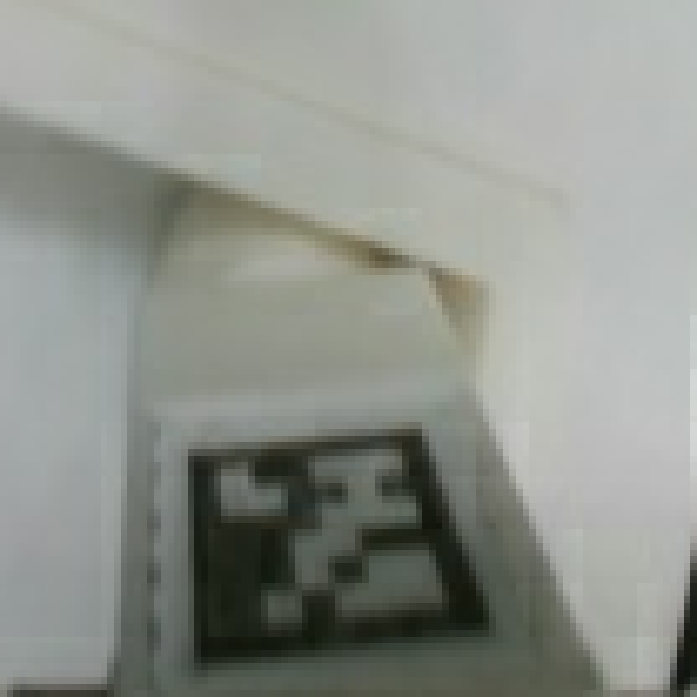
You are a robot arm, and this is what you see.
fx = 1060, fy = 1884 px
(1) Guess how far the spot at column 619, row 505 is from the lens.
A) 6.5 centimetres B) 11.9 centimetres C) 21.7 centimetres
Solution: B
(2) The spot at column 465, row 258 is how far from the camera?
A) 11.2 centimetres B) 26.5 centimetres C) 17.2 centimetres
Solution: A
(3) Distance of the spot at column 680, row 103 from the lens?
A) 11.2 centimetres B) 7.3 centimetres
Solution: A
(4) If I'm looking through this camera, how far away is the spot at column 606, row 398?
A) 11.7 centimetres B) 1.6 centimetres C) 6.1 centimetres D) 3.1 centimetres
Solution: A
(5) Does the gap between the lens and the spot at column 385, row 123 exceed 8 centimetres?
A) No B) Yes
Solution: B
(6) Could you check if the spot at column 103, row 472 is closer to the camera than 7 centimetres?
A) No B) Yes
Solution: A
